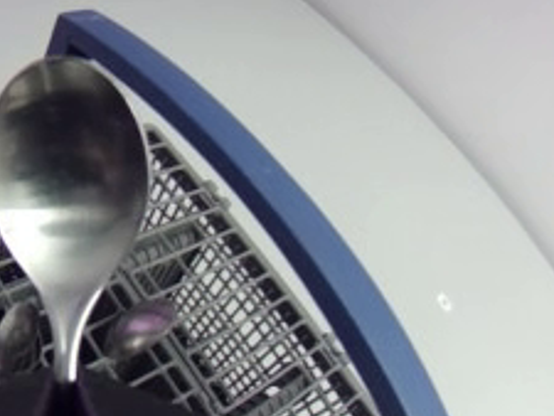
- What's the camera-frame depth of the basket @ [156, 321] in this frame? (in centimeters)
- 20.1 centimeters from the camera.
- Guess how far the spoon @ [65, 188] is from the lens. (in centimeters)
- It's about 9.4 centimeters away.
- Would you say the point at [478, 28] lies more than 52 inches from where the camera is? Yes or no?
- No
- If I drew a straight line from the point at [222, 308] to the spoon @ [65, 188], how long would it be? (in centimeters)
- Somewhere around 20.5 centimeters.
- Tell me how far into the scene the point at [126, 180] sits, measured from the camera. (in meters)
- I'd estimate 0.098 meters.
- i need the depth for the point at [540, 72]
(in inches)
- Roughly 26.2 inches.
